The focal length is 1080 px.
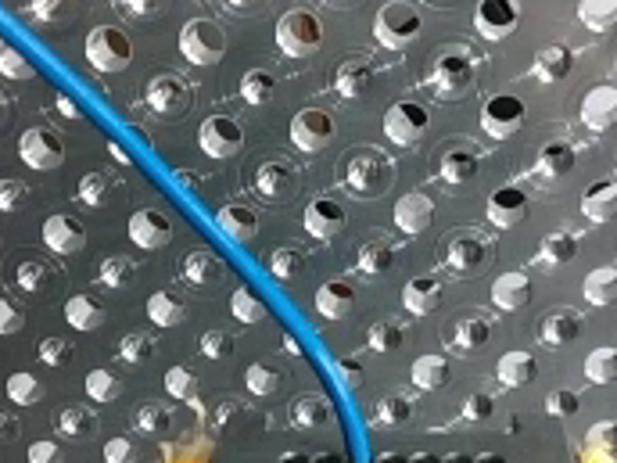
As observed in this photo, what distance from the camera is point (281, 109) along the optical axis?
0.231m

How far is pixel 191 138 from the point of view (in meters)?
0.237

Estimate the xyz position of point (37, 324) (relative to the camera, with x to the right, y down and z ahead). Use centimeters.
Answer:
(-6.4, 2.2, 26.1)

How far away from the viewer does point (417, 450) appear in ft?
0.396

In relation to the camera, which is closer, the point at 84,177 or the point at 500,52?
the point at 500,52

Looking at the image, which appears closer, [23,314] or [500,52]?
[500,52]

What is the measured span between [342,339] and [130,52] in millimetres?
78

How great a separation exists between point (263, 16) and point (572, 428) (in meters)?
0.118

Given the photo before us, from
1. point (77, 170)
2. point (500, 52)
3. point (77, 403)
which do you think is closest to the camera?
point (500, 52)

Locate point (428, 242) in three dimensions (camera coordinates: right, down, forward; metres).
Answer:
(0.026, 0.002, 0.238)

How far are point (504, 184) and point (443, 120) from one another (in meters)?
0.019

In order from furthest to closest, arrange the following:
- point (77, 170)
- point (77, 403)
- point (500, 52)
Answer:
point (77, 403) > point (77, 170) > point (500, 52)

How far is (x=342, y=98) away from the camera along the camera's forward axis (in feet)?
0.747

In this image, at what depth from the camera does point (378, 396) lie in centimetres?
25.5

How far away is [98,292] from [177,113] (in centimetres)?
4.9

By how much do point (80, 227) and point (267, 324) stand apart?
48 millimetres

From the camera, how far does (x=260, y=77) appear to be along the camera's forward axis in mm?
232

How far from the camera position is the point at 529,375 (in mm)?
249

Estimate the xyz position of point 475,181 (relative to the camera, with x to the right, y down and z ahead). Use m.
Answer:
(0.036, -0.011, 0.230)

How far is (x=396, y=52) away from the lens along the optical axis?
8.75 inches

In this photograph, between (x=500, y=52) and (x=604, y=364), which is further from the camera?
(x=604, y=364)

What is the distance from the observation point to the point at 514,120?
8.80 inches

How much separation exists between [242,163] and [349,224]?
27mm
